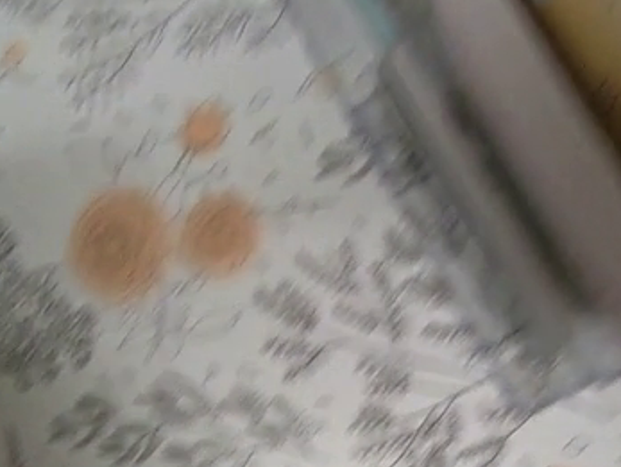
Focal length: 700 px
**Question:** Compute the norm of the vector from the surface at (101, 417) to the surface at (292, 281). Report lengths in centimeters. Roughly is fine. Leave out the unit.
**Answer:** 9

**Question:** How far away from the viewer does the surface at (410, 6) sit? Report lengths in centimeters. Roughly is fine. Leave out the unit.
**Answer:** 23

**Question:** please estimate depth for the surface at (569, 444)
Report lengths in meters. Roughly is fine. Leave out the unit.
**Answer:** 0.20

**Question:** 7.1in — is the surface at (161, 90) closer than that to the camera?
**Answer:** no

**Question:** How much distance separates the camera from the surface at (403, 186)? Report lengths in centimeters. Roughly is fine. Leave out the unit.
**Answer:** 23

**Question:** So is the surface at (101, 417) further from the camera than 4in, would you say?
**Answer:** yes

